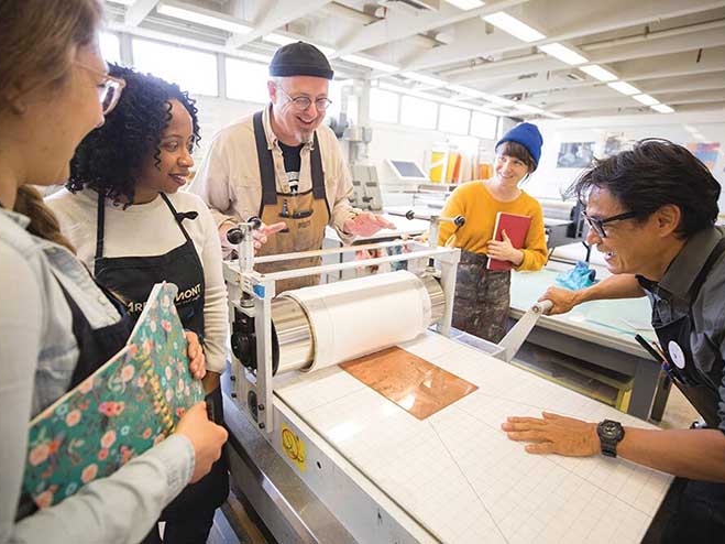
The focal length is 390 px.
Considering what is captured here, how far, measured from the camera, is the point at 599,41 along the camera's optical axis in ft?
12.4

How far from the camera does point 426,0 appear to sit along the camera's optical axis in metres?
2.77

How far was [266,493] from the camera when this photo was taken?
0.93m

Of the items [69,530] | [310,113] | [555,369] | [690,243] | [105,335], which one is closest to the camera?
[69,530]

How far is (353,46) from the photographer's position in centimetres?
374

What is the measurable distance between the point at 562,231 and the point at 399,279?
8.25 feet

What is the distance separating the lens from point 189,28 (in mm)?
3722

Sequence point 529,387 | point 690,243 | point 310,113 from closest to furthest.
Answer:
point 690,243
point 529,387
point 310,113

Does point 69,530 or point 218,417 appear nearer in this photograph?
point 69,530

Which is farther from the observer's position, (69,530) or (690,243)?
(690,243)

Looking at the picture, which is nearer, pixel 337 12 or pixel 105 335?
pixel 105 335

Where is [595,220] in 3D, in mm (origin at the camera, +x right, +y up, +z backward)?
(617, 136, -1043)

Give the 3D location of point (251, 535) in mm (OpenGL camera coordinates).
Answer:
(-344, -813, -1192)

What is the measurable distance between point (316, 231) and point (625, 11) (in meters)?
2.82

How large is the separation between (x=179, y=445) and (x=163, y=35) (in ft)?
14.1

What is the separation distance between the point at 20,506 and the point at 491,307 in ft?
5.98

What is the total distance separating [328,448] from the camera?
2.75 ft

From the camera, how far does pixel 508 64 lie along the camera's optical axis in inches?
178

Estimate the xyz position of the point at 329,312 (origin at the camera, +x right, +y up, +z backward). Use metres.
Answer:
(-0.09, -0.11, -1.09)

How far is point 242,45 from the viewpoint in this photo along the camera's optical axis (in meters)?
4.01

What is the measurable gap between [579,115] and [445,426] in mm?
8919

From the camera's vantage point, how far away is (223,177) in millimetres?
1552

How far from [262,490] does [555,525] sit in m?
0.65
